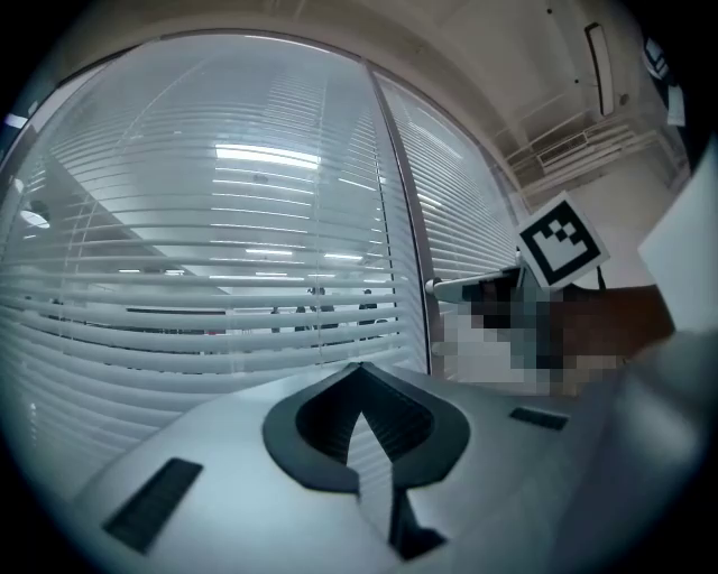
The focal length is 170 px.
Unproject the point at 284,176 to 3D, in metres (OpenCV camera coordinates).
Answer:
(-0.105, -0.150, 0.200)

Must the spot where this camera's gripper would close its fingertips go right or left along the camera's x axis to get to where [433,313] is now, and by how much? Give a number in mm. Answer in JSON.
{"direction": "right", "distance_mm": 112}

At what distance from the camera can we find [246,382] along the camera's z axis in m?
0.14

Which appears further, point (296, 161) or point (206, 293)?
point (296, 161)

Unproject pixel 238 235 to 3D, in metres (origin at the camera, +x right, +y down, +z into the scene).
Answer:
(-0.139, -0.056, 0.165)

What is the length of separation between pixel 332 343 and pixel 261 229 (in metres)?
0.16

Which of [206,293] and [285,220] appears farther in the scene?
[285,220]

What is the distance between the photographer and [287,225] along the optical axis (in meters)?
0.19

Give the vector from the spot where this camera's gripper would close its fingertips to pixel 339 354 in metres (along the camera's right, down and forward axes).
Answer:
(-0.033, 0.031, 0.083)

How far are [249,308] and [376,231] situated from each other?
201 mm

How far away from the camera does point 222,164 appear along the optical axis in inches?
6.21

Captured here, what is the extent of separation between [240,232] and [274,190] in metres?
0.07

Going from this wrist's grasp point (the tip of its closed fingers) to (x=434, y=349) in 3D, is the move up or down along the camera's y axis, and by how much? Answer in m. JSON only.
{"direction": "down", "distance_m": 0.051}

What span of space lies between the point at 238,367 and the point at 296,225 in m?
0.17

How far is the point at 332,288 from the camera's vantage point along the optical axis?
0.21m

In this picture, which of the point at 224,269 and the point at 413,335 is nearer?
the point at 224,269

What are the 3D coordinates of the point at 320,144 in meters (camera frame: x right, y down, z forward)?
(-0.066, -0.235, 0.229)

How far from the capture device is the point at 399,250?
266mm

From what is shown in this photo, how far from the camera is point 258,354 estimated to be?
15.3 cm

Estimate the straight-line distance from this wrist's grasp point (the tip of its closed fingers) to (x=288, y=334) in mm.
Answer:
106

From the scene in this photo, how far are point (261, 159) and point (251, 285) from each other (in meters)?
0.18

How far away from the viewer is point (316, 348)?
0.18 meters

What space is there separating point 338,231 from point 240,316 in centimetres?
15.9

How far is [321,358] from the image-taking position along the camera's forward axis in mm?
183

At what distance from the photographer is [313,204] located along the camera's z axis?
0.21 meters
